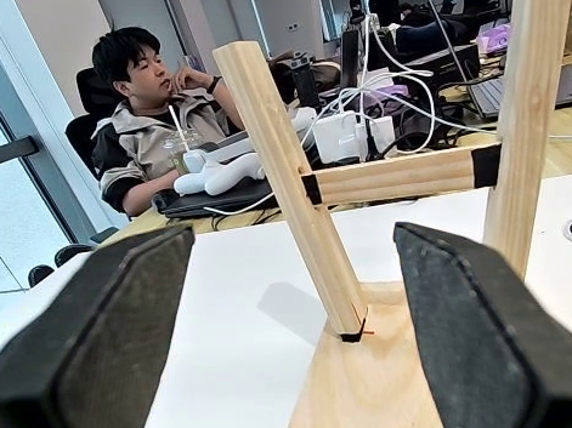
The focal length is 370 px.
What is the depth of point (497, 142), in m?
0.201
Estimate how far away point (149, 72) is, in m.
1.161
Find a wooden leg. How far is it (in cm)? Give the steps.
Position in the image: (241, 61)
Edge pixels: (233, 44), (357, 332)
Span in pixels = √((357 - 233)² + (332 - 44)²) = 314 px
Physical span ≈ 20.6 cm
Depth = focal length · physical span / span in pixels = 370 · 20.6 / 314 = 24.3 cm
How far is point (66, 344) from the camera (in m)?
0.055
